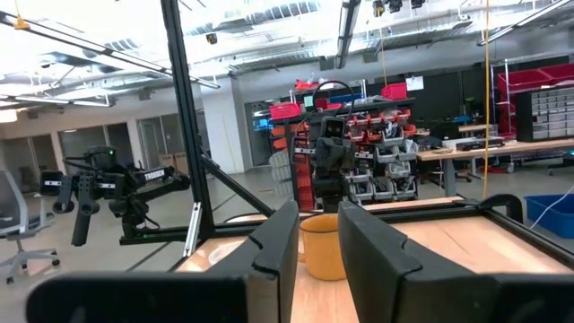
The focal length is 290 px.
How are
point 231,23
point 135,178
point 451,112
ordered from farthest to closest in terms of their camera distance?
1. point 451,112
2. point 231,23
3. point 135,178

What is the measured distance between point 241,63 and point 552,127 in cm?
443.0

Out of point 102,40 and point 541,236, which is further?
point 102,40

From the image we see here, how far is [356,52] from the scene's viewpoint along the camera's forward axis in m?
5.135

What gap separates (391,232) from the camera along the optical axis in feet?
0.255

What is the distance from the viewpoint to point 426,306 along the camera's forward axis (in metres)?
0.050

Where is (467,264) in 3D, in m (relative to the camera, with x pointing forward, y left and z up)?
(0.503, -0.314, -0.176)

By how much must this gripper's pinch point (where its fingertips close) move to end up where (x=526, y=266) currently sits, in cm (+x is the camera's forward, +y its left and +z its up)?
(36.1, -37.8, -15.1)

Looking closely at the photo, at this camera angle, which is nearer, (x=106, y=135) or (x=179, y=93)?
(x=179, y=93)

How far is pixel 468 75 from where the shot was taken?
436.7 cm

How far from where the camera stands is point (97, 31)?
3.704m

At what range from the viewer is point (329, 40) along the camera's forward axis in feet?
15.822

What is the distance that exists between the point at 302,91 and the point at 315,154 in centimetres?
281.8

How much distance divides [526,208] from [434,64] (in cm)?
311.9

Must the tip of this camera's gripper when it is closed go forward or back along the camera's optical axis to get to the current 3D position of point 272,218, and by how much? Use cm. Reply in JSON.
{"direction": "back", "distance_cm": 2.0}

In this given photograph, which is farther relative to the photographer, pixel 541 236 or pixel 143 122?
pixel 143 122

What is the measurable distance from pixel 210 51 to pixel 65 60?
2.034 meters

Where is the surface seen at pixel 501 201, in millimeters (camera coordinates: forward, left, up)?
(697, -517, -92)

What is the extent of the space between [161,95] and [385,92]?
4257 millimetres

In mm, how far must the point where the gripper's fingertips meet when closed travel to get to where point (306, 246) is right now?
440

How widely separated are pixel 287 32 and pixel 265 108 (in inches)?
60.72

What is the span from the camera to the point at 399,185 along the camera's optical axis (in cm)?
232.4

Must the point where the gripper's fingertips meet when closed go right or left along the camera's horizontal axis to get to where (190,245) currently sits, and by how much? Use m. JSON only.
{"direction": "left", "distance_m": 0.255}

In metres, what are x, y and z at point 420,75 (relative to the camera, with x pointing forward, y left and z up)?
(4.615, -2.105, 1.399)

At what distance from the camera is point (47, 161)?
501.0cm

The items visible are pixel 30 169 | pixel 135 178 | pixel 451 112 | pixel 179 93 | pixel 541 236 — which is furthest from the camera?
pixel 30 169

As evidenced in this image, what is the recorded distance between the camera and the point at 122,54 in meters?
4.068
